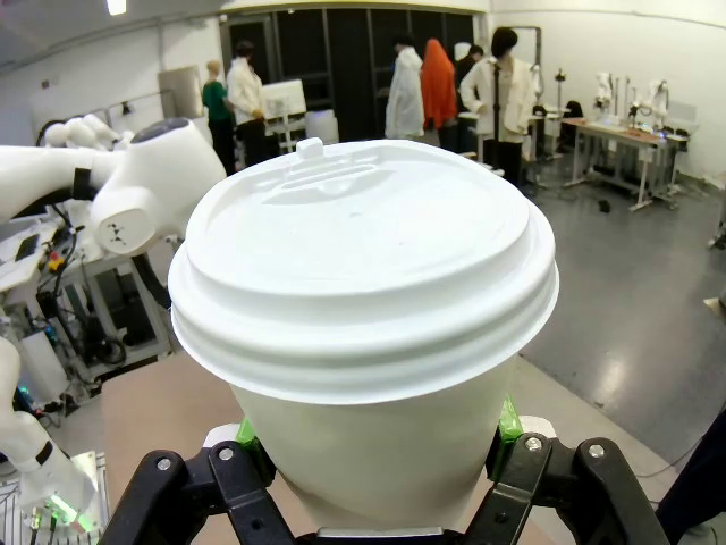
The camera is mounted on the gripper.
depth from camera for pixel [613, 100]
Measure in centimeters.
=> Close to 398.0 centimeters.
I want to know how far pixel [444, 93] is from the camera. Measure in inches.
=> Approximately 172.8 inches.
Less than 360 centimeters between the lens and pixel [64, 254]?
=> Yes.
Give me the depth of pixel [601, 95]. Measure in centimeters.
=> Close to 388.2 centimeters.
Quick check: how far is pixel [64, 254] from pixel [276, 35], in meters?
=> I get 5.199 meters.
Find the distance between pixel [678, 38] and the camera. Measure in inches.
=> Depth: 143.7 inches.
